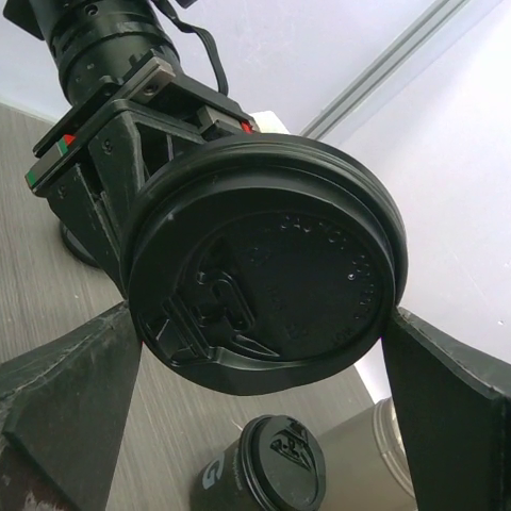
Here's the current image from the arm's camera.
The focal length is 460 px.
Question: find the forward offset of the lid at 286,452 from the fingertips along the approach axis
No need to be exact.
Answer: 4 centimeters from the fingertips.

Question: left or right of the jaws: the lid at 286,452
Answer: For the lid at 286,452, it's right.

